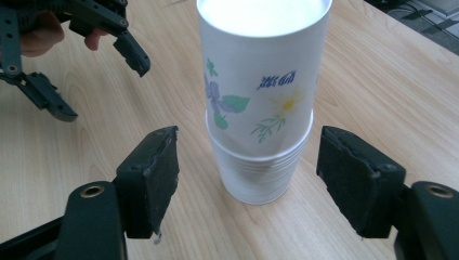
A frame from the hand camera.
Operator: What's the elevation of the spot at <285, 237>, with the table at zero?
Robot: 0.0 cm
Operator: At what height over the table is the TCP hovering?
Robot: 13.9 cm
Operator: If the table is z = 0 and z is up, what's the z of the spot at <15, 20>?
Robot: 14.7 cm
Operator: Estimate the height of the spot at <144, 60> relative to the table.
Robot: 8.8 cm
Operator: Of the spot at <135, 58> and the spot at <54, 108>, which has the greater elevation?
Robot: the spot at <54, 108>
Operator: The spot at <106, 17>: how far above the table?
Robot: 12.4 cm
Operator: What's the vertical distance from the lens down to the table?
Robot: 23.8 cm
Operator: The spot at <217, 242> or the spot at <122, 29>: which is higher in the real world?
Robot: the spot at <122, 29>
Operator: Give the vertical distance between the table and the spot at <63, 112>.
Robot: 10.8 cm
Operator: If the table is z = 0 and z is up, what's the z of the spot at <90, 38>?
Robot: 10.1 cm
